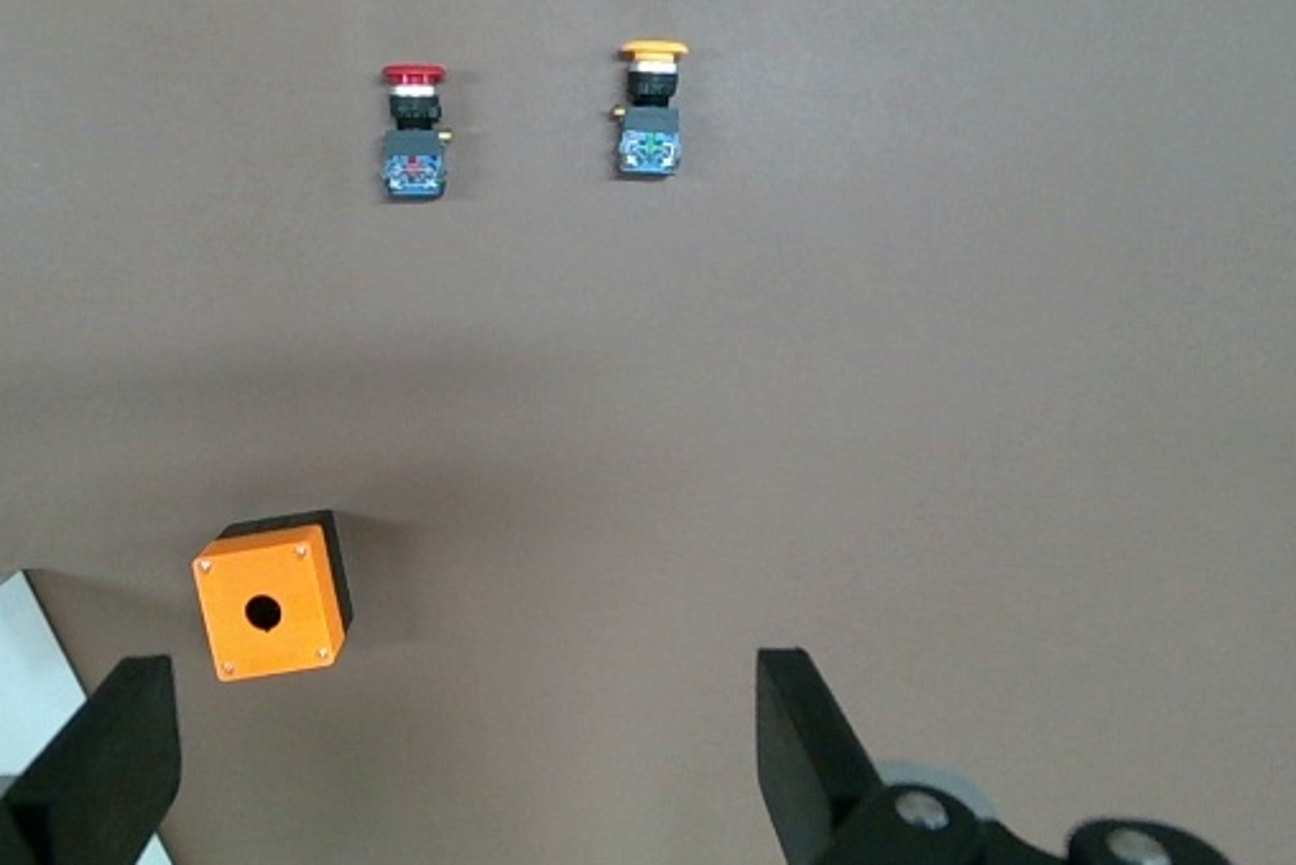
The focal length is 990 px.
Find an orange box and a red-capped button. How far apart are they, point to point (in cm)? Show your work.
Orange box: pixel (274, 588), depth ≈ 58.5 cm
Red-capped button: pixel (404, 75), depth ≈ 57.9 cm
Offset across the image ≈ 31.3 cm
Depth offset = 58.5 − 57.9 = 0.6 cm
Distance = √(offset across the image² + depth offset²) = √(31.3² + 0.6²) = 31.3 cm
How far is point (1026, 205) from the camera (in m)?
0.608
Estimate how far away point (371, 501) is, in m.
0.641
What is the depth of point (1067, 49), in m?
0.595
